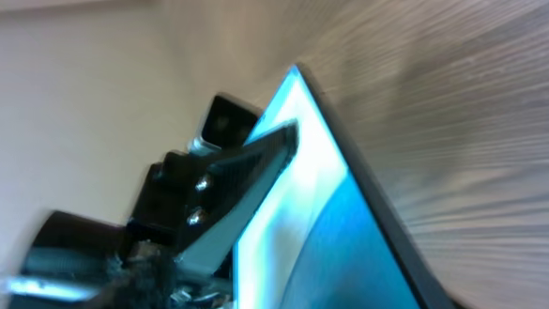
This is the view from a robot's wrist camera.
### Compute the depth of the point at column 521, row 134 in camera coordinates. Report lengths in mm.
192 mm.

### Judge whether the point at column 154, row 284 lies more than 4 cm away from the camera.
Yep.

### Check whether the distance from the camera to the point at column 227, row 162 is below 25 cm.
Yep.

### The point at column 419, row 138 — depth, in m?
0.261 m.

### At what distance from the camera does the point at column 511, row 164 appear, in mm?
203 mm.

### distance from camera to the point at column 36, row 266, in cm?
18.2 cm.

